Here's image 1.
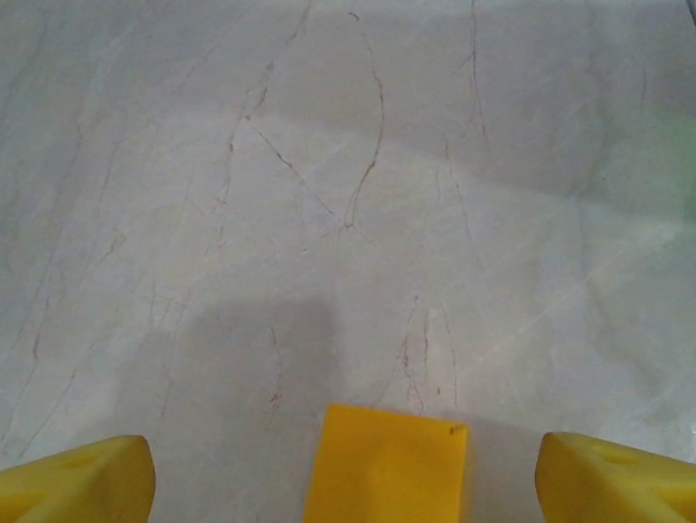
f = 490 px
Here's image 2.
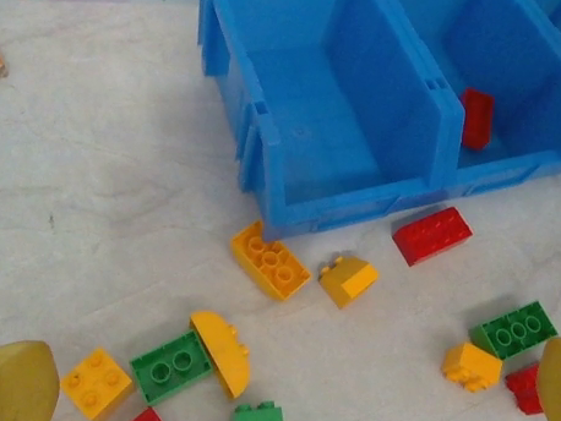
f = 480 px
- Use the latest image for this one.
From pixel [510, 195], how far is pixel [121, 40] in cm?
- Approximately 42 centimetres.
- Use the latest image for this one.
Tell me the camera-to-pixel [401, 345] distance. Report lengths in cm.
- Approximately 39 centimetres.
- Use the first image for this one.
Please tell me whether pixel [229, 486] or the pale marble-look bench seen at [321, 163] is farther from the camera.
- The pale marble-look bench seen at [321, 163].
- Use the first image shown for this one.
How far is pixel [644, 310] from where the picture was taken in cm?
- Approximately 13 centimetres.
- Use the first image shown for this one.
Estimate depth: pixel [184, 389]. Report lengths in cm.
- Approximately 16 centimetres.
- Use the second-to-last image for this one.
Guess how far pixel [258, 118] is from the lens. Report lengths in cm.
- Approximately 22 centimetres.
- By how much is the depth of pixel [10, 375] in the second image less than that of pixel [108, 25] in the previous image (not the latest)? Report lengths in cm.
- 23 centimetres.
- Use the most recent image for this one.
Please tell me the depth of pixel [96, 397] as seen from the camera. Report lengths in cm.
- Approximately 30 centimetres.
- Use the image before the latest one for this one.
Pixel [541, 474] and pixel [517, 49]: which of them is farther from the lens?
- Pixel [517, 49].
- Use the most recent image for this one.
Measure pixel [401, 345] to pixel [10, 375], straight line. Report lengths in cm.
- Approximately 35 centimetres.
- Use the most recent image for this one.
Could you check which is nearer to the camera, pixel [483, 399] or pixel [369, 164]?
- Pixel [483, 399].
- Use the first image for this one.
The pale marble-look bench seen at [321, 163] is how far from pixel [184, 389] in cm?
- Approximately 10 centimetres.
